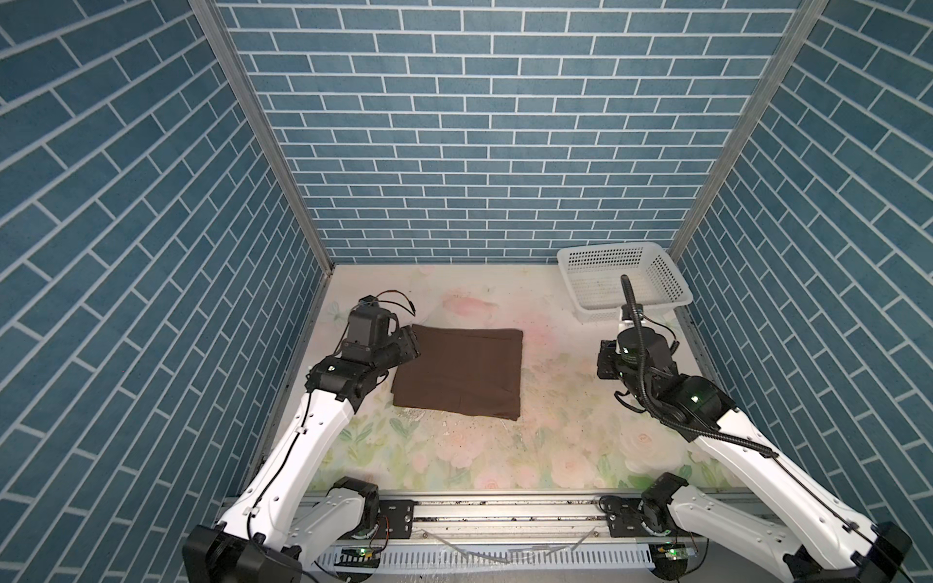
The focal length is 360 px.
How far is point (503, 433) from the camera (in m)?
0.88
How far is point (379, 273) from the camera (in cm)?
121.7
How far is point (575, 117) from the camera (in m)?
0.89
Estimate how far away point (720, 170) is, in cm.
97.7
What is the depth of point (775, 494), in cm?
43.8
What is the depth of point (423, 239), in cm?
118.8
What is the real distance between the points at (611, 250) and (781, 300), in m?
0.47
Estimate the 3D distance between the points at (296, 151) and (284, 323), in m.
0.47
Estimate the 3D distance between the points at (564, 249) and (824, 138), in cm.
63.0
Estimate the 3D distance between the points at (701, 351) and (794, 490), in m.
0.71
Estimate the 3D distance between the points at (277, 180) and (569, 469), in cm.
106.0
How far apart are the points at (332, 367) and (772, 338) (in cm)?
93.3
